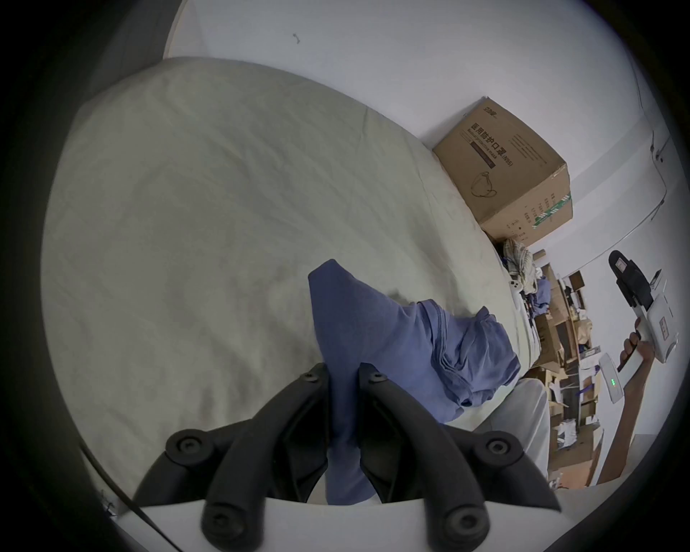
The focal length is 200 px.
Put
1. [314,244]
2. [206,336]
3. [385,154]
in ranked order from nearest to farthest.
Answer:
[206,336]
[314,244]
[385,154]

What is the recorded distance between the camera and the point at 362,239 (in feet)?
0.90

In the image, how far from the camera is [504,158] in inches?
23.94

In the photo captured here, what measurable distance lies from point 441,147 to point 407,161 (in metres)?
0.64

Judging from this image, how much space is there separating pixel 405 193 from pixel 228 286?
405 millimetres

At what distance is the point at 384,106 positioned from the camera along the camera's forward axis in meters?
0.77

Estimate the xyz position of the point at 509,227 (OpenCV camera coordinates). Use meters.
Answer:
(0.761, -0.228, 0.727)

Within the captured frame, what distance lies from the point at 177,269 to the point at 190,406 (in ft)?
0.37

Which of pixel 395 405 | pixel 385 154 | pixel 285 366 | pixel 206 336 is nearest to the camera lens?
pixel 395 405

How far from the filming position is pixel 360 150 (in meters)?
0.41

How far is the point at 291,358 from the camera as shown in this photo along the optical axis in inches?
6.40

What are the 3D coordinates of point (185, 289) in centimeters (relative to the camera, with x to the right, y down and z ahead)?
(-13.4, 1.1, 13.7)

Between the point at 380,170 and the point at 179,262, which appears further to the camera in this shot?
the point at 380,170

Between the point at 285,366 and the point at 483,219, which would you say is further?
the point at 483,219

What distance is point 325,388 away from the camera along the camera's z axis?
83 mm

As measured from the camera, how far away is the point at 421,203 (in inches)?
17.62

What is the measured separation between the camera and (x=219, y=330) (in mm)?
141

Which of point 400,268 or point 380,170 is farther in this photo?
point 380,170

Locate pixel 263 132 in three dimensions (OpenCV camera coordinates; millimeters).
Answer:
(-138, -244, 272)

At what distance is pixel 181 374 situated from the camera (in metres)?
0.11

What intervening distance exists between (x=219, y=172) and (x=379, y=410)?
10.97 inches

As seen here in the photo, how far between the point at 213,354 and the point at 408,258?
0.29m

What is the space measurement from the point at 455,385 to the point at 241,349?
0.27 m
